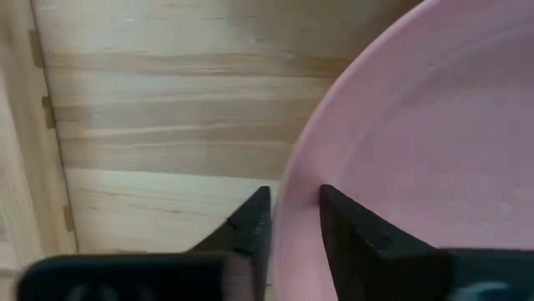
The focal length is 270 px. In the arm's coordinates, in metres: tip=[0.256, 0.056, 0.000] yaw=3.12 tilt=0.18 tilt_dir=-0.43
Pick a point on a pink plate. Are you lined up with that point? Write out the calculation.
Pink plate: at (415, 139)
Going straight down, the gripper lands at: (298, 197)
Offset right in the picture ≈ 0.040 m
Offset up in the picture ≈ 0.027 m
Picture right, in the arm's axes = (cos(yaw), sin(yaw)) = (cos(3.12), sin(3.12)) = (-1.000, 0.022)
Picture up, in the arm's axes = (-sin(yaw), cos(yaw)) = (-0.022, -1.000)
Move = offset right × picture right + offset up × picture up = 0.040 × (-1.000, 0.022) + 0.027 × (-0.022, -1.000) = (-0.041, -0.026) m
New position = tip + move = (0.256, 0.056) + (-0.041, -0.026) = (0.215, 0.030) m
Length of the move = √((-0.041)² + (-0.026)²) = 0.049 m
Lined up (within 0.02 m)? 0.049 ≥ 0.02, so no
